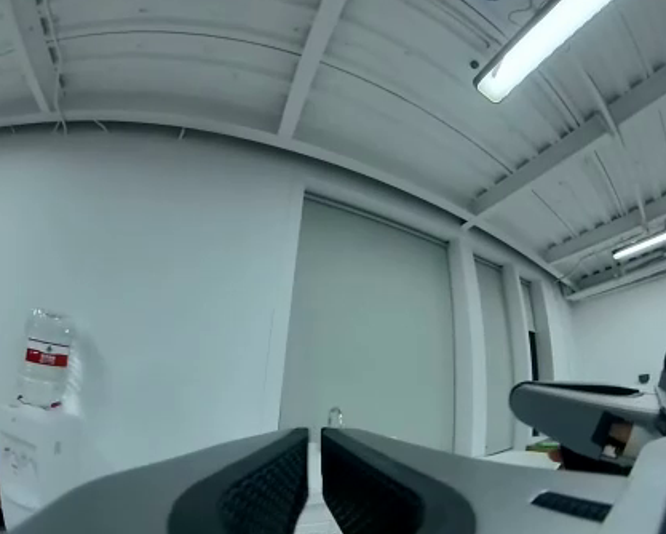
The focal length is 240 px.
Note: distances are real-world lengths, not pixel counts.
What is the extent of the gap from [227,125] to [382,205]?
1263mm

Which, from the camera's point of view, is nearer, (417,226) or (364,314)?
(364,314)

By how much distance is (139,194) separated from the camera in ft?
3.96

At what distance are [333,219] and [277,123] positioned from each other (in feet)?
2.60

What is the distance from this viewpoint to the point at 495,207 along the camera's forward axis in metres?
1.93

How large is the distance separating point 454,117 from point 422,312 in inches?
57.69

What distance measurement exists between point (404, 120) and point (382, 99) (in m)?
0.22

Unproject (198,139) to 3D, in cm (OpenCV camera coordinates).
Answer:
(-92.3, -92.7, 151.2)

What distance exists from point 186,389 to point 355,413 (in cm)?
99.3

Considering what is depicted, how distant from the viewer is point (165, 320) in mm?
1013

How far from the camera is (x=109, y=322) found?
0.90 metres

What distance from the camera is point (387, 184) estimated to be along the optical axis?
6.615 feet

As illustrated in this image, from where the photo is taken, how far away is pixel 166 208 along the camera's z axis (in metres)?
1.24

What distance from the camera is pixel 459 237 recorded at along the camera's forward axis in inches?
86.48

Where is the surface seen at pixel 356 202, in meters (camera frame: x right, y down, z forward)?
(0.189, -0.515, 1.911)

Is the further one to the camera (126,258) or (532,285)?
(532,285)

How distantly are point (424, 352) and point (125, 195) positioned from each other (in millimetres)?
2297

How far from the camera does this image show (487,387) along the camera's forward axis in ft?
6.00

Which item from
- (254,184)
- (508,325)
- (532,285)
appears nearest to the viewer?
(254,184)

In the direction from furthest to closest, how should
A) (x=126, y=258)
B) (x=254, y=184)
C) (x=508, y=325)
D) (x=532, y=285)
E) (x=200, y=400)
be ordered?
1. (x=532, y=285)
2. (x=508, y=325)
3. (x=254, y=184)
4. (x=126, y=258)
5. (x=200, y=400)

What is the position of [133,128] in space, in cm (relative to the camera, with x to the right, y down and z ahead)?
(-141.0, -106.9, 136.0)

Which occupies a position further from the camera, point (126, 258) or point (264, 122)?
point (264, 122)

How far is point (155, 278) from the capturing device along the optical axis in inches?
42.18
